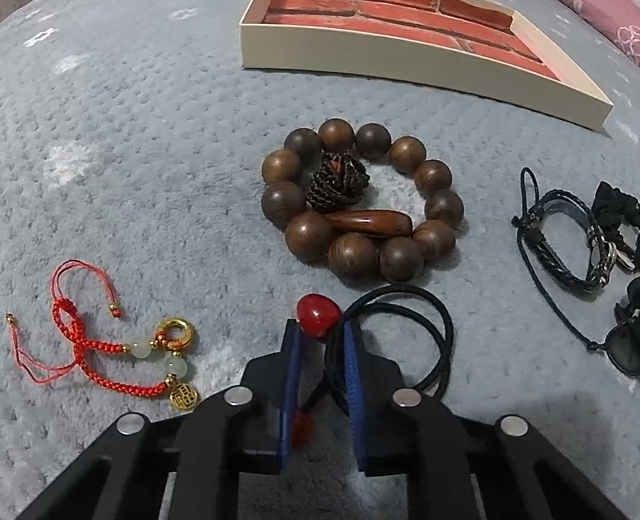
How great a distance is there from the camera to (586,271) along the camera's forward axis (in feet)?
0.52

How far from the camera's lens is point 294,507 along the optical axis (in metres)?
0.09

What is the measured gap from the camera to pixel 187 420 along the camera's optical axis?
69mm

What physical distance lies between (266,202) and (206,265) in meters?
0.04

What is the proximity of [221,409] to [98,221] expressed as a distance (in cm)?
11.8

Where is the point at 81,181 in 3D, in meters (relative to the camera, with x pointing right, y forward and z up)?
(-0.126, 0.151, 0.040)

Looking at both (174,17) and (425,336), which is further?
(174,17)

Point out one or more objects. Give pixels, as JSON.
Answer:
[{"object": "black hair tie", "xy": [392, 337]}]

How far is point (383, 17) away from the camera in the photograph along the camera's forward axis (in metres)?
0.30

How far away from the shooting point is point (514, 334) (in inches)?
5.29

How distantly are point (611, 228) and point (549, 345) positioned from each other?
4.14 inches

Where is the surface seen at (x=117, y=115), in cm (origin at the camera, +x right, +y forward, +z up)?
(-12.8, 18.2, 9.0)

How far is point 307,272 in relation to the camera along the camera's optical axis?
0.14 metres

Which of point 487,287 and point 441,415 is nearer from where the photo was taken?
point 441,415

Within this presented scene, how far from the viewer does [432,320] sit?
0.446 feet

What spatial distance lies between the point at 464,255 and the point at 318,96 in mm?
135

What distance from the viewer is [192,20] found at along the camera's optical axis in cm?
27.1

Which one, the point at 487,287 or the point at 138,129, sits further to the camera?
the point at 138,129
